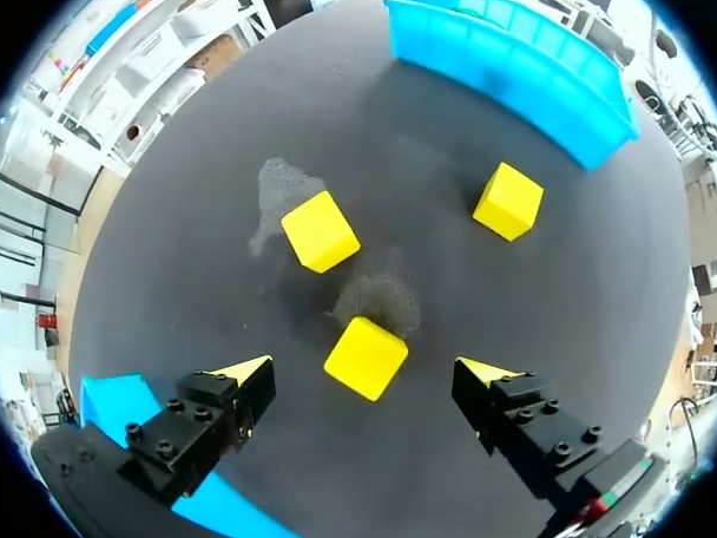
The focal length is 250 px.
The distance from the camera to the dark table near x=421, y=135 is 0.16 m.
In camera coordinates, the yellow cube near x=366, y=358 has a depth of 0.11 m.
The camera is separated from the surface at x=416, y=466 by 0.12 m.
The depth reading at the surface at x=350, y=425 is 0.13 m.
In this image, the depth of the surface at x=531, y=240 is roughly 0.14 m.
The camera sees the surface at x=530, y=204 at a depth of 0.11 m.
